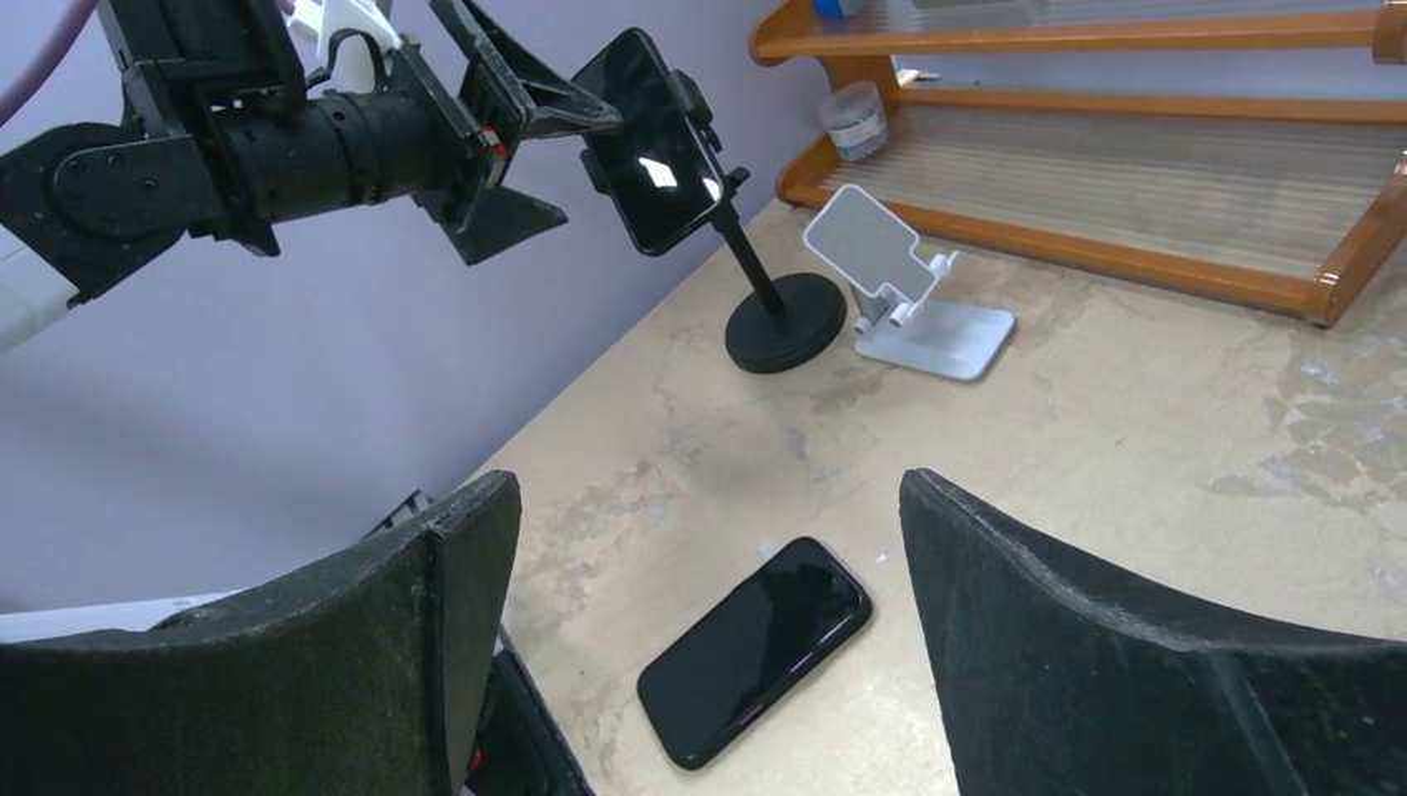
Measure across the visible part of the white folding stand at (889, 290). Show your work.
Physical size ~ 15.9 cm
Edges: (804, 234), (995, 359)
Apparent size = sqrt((995 - 804)**2 + (359 - 234)**2) = 228 px
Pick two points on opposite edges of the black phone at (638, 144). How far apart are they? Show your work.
Physical size ~ 7.3 cm
Edges: (595, 168), (687, 119)
Apparent size = sqrt((687 - 595)**2 + (168 - 119)**2) = 104 px
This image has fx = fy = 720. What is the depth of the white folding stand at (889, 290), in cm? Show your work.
Depth = focal length * physical size / apparent size = 720 * 15.9 / 228 = 50.2 cm
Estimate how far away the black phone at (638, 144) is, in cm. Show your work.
Depth = focal length * physical size / apparent size = 720 * 7.3 / 104 = 50.5 cm
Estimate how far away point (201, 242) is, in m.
0.557
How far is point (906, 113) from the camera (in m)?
0.778
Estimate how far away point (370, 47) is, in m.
0.392
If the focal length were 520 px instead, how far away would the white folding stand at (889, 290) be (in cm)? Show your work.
Depth = focal length * physical size / apparent size = 520 * 15.9 / 228 = 36.3 cm
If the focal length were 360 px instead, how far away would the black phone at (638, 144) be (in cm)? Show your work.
Depth = focal length * physical size / apparent size = 360 * 7.3 / 104 = 25.3 cm
